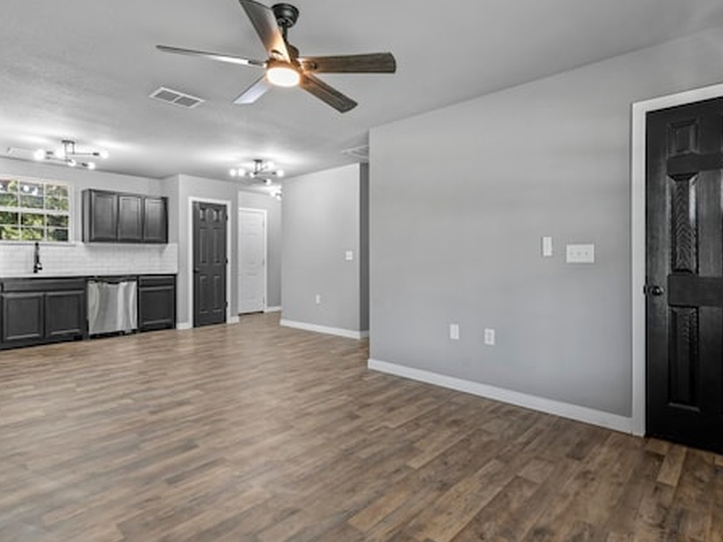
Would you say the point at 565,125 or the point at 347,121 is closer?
the point at 565,125

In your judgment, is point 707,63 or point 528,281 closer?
point 707,63

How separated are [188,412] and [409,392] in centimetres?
180

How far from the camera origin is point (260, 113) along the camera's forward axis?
408 centimetres

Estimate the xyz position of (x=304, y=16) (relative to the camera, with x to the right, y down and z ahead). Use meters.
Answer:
(-0.33, -1.46, 2.42)

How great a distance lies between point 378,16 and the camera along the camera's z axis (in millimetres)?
2434

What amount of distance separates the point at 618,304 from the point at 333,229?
4321 millimetres

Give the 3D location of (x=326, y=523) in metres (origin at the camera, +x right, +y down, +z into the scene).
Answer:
(-0.15, 1.10, 1.92)

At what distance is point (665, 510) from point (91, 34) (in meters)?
4.07

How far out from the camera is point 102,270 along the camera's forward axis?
6862 mm

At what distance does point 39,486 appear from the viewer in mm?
2207

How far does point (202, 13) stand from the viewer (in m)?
2.39

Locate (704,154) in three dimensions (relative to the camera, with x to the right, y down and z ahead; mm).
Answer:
(2057, -707, 2605)

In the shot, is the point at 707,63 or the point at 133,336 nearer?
the point at 707,63

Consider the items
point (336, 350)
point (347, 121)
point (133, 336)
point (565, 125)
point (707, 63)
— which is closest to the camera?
point (707, 63)

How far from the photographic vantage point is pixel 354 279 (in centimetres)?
629

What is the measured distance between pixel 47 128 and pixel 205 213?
312 centimetres

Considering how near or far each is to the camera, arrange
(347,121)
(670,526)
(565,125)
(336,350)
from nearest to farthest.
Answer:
(670,526) → (565,125) → (347,121) → (336,350)

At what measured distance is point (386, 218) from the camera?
4.44m

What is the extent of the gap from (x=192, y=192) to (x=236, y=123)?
3378 millimetres

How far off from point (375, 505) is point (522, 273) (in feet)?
7.03

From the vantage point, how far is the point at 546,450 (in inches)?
105

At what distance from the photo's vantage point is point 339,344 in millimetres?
5828
